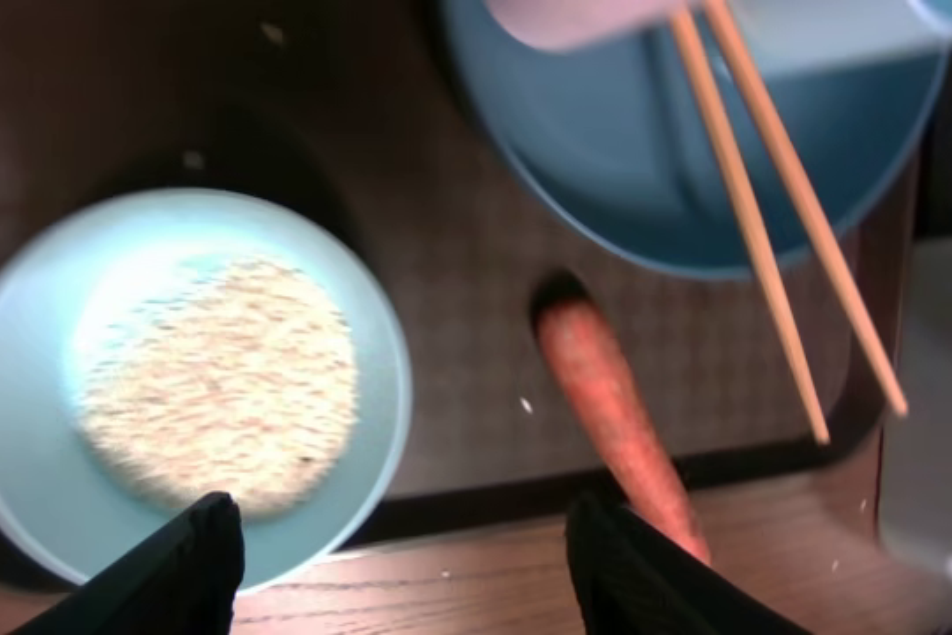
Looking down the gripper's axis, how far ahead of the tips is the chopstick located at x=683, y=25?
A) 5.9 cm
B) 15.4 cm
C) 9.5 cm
B
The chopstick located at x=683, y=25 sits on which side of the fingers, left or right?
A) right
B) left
A
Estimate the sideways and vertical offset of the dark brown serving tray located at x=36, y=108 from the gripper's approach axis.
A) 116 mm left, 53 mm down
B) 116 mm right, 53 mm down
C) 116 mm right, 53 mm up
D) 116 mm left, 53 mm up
D
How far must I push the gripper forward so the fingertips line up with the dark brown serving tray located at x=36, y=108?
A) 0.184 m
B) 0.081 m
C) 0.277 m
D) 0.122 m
D
